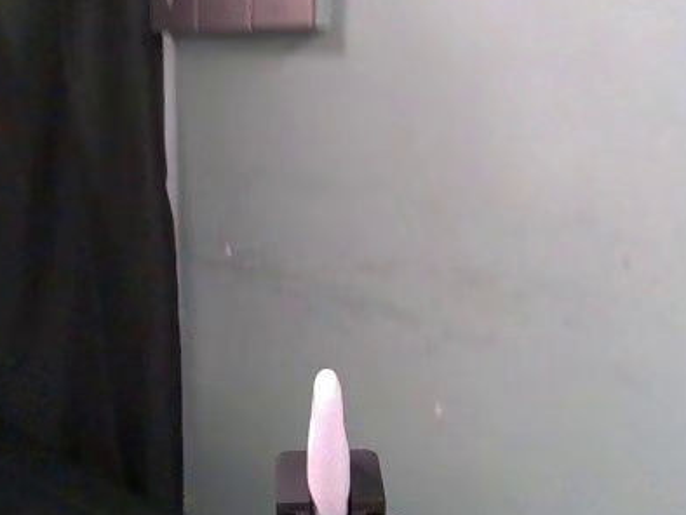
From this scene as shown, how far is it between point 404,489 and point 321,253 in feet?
1.01

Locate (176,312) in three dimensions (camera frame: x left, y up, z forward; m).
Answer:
(0.239, -0.079, 0.974)

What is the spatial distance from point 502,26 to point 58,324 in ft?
2.22

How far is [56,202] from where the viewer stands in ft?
2.85

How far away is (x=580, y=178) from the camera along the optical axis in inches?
27.12

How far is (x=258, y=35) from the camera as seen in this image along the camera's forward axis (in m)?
0.83

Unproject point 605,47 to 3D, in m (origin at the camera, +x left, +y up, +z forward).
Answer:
(-0.243, 0.196, 0.650)

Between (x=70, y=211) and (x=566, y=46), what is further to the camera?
(x=70, y=211)

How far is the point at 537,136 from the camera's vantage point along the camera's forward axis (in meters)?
0.70

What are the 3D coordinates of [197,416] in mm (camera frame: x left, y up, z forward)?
(219, -238, 1027)

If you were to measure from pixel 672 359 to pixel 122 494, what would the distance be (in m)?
0.55

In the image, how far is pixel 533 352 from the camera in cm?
75.1

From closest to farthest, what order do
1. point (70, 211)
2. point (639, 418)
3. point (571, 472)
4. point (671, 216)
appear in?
point (671, 216), point (639, 418), point (571, 472), point (70, 211)

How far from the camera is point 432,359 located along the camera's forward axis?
813mm

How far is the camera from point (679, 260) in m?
0.66

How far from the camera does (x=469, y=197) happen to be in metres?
0.75

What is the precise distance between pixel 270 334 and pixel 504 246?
34.4cm

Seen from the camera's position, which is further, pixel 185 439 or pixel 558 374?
pixel 185 439

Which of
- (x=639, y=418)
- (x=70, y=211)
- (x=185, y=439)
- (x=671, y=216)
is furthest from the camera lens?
(x=185, y=439)

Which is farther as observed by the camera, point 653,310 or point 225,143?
point 225,143

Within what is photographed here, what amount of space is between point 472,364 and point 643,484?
19.9 cm

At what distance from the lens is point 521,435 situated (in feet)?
2.55

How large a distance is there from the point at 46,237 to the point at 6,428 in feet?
0.81
